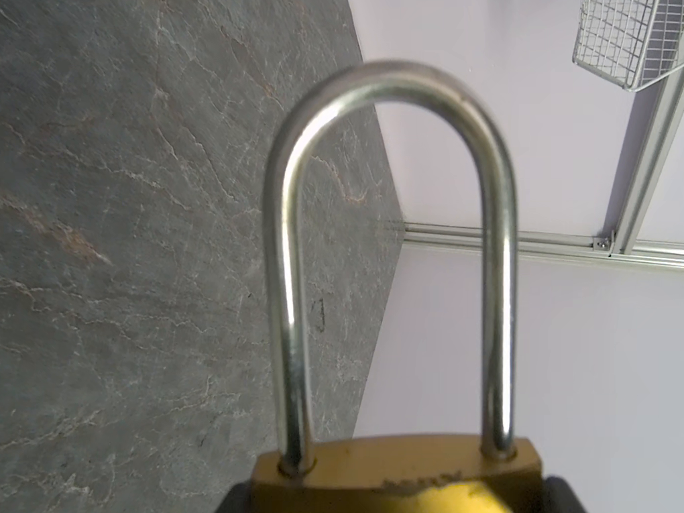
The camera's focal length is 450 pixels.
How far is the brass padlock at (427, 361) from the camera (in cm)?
8.3
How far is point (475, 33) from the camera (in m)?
0.57
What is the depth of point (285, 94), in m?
0.42
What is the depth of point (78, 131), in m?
0.24
